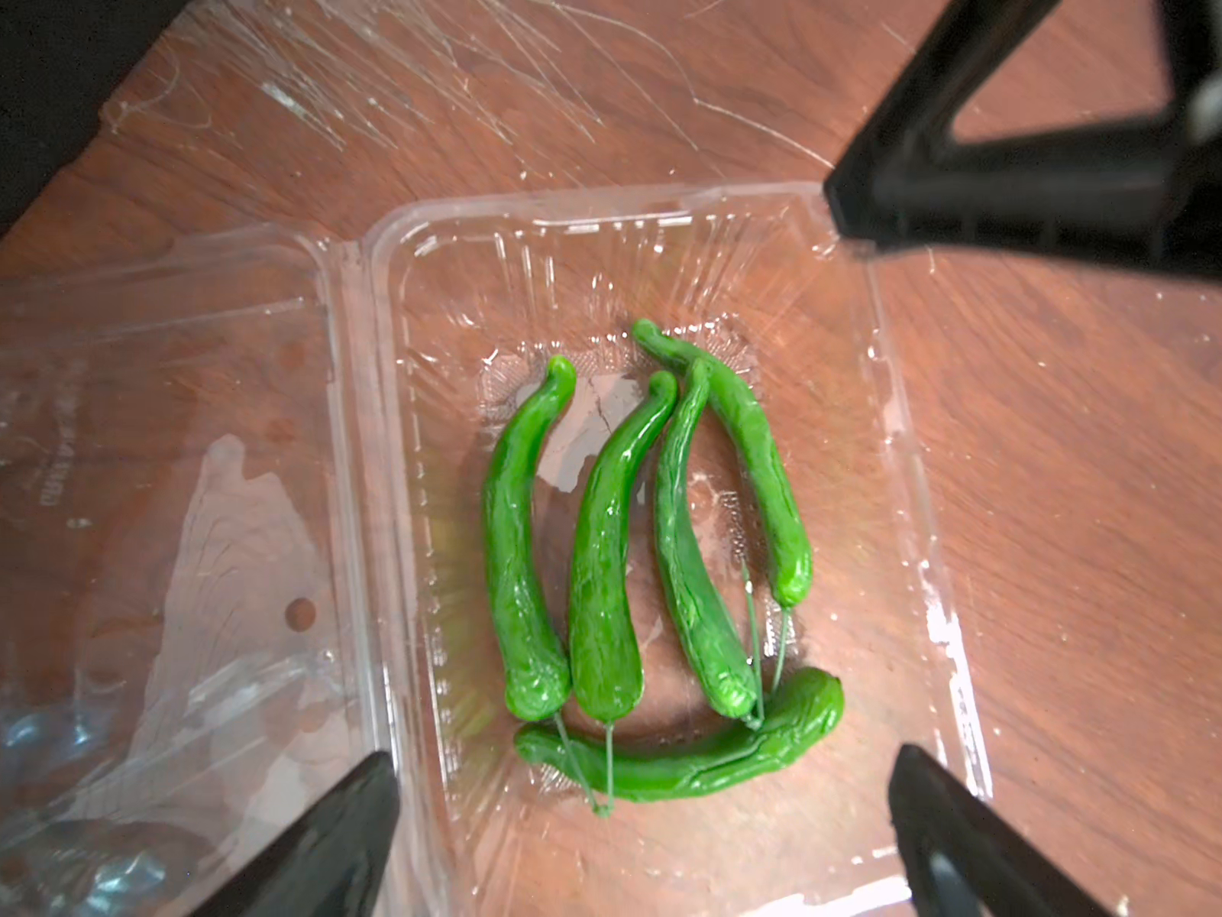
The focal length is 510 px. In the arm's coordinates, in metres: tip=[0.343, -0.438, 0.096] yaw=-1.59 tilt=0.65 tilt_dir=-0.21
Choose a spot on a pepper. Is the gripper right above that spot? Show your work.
Pepper: at (697, 769)
Spot straight below the gripper: (625, 695)
Error right in the image ≈ 0.024 m
Error up in the image ≈ -0.025 m
Image right, in the arm's axes = (cos(yaw), sin(yaw)) = (cos(-1.59), sin(-1.59)) = (-0.019, -1.000)
Image up, in the arm's axes = (-sin(yaw), cos(yaw)) = (1.000, -0.019)
Move = error right · image right + error up · image up = 0.024 · (-0.019, -1.000) + (-0.025) · (1.000, -0.019) = (-0.025, -0.024) m
Target = tip + move = (0.343, -0.438) + (-0.025, -0.024) = (0.318, -0.462) m
Length of the move = √((-0.025)² + (-0.024)²) = 0.035 m
Lined up (within 0.02 m)? 0.035 ≥ 0.02, so no
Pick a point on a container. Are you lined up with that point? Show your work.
Container: at (214, 425)
Spot straight below the gripper: (625, 695)
Error right in the image ≈ -0.125 m
Error up in the image ≈ 0.075 m
Image right, in the arm's axes = (cos(yaw), sin(yaw)) = (cos(-1.59), sin(-1.59)) = (-0.019, -1.000)
Image up, in the arm's axes = (-sin(yaw), cos(yaw)) = (1.000, -0.019)
Move = error right · image right + error up · image up = -0.125 · (-0.019, -1.000) + 0.075 · (1.000, -0.019) = (0.077, 0.124) m
Target = tip + move = (0.343, -0.438) + (0.077, 0.124) = (0.420, -0.314) m
Length of the move = √(0.077² + 0.124²) = 0.146 m
Lined up (within 0.02 m)? 0.146 ≥ 0.02, so no
